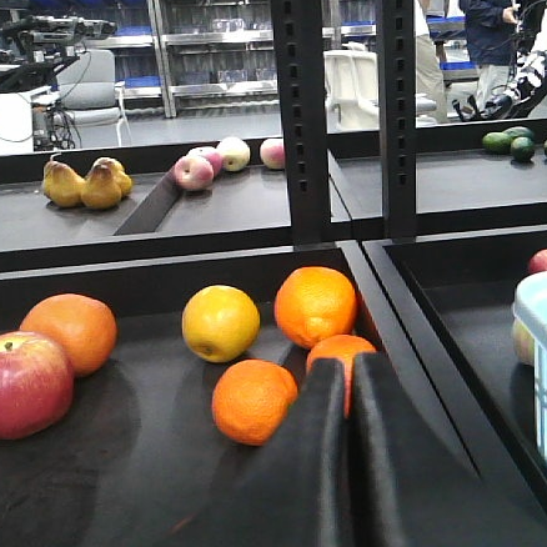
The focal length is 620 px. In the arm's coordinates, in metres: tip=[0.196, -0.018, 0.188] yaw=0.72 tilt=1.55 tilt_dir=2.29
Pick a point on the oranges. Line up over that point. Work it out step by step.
Oranges: at (252, 400)
Where the gripper would land: below the image
Gap right in the image ≈ -0.076 m
Gap up in the image ≈ 0.335 m
Image right, in the arm's axes = (cos(yaw), sin(yaw)) = (cos(0.72), sin(0.72)) = (0.752, 0.659)
Image up, in the arm's axes = (-sin(yaw), cos(yaw)) = (-0.659, 0.752)
Move = gap right × image right + gap up × image up = -0.076 × (0.752, 0.659) + 0.335 × (-0.659, 0.752) = (-0.278, 0.202) m
Target = tip + move = (0.196, -0.018) + (-0.278, 0.202) = (-0.082, 0.184) m
Length of the move = √((-0.278)² + 0.202²) = 0.344 m
Already lined up (within 0.02 m)? 0.344 ≥ 0.02, so no
